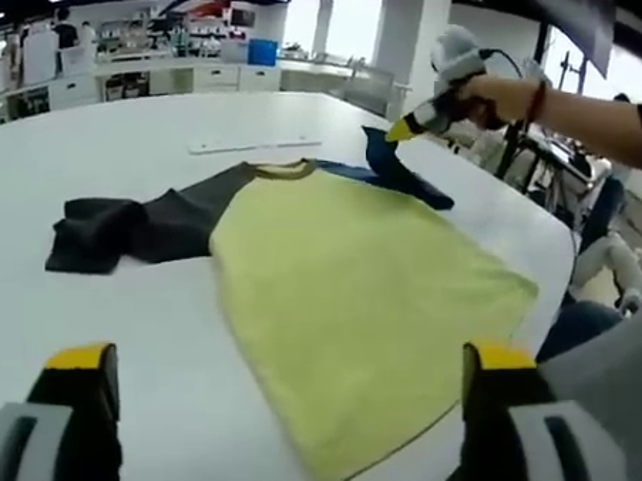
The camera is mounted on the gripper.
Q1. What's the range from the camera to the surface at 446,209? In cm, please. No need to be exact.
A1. ~50 cm

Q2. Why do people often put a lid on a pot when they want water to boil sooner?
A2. A lid traps heat and steam, so the water warms up faster.

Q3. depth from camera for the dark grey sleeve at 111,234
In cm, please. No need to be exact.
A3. ~25 cm

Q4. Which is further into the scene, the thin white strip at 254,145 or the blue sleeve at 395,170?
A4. the thin white strip

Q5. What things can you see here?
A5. I can see a long-sleeved shirt, a white table, a thin white strip, yellow-tipped grippers, a person's arm, and counters with a blue bin in the background.

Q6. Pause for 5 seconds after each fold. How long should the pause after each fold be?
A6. The pause after each fold should be 5 seconds.

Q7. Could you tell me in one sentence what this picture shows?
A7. A garment is spread out on a white table in a busy room, while someone's hand holds a yellow-tipped gripping device at one of its sleeves.

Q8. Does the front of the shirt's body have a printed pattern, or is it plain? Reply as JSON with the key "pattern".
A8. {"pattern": "plain"}

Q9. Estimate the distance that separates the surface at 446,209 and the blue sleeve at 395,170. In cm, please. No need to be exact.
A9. ~12 cm

